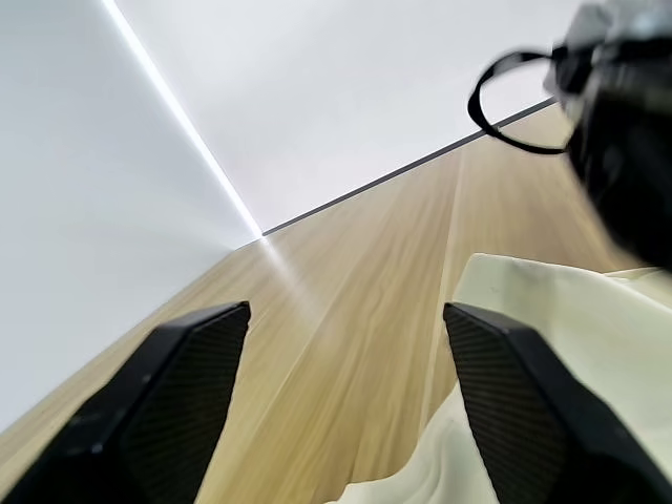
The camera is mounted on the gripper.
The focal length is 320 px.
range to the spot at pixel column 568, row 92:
14.9 cm
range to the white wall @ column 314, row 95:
72.1 cm
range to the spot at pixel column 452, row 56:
62.4 cm
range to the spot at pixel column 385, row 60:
65.4 cm
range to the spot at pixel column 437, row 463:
16.5 cm
